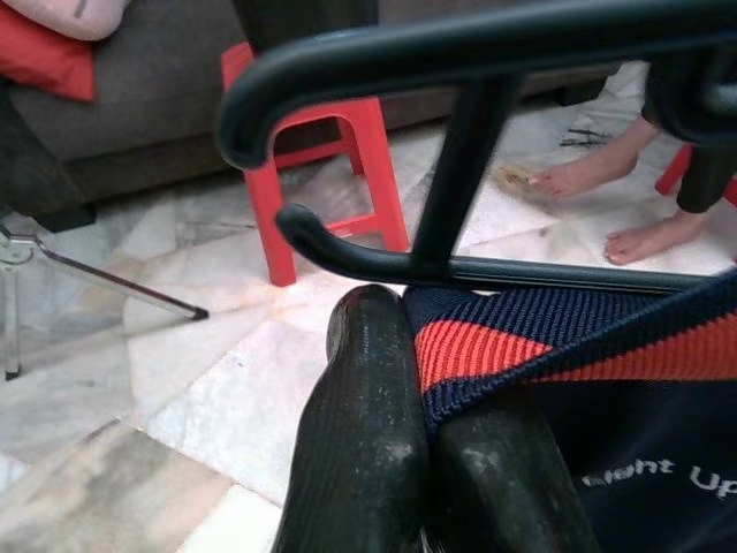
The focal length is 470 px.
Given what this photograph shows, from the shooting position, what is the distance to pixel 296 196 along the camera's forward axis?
4.069 ft

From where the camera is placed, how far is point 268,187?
88.6 cm

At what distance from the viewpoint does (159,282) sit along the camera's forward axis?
1.082 m

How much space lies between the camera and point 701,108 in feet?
0.219

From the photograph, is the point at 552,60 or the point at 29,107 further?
the point at 29,107

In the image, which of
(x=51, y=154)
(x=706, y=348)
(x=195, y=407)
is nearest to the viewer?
(x=706, y=348)

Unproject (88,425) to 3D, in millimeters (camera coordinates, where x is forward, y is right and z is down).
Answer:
(871, -529, 273)

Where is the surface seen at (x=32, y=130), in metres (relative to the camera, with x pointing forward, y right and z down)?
(0.990, -0.721, -0.317)

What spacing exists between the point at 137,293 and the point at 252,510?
45.8 centimetres

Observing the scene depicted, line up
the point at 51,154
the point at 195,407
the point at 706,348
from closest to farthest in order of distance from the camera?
the point at 706,348 < the point at 195,407 < the point at 51,154

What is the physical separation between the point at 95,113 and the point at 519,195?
3.261ft

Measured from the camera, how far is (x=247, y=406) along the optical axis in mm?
876

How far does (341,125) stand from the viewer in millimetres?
1093

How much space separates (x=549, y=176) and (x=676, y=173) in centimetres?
32.4

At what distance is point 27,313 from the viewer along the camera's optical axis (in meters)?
1.047

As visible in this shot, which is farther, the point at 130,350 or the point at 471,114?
the point at 130,350

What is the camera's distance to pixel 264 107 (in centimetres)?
6.5

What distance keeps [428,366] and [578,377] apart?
0.019 metres

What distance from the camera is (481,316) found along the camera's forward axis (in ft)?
0.230

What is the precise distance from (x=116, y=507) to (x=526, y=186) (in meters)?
1.117

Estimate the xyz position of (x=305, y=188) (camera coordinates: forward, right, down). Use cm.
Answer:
(125.7, -17.7, -24.4)

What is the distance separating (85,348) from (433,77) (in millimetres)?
1115
